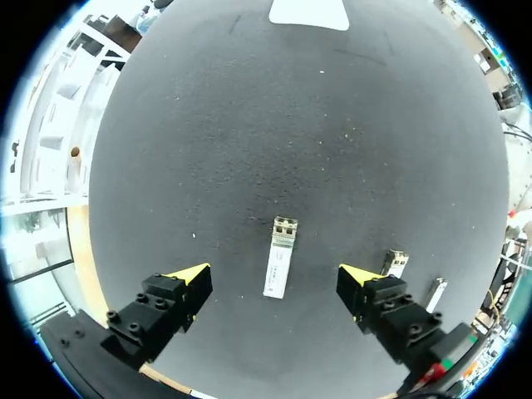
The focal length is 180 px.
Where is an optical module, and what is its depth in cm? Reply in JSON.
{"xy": [278, 268], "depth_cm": 11.2}
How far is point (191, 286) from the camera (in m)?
0.078
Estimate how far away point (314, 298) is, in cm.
11.5
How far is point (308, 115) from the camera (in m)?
0.109
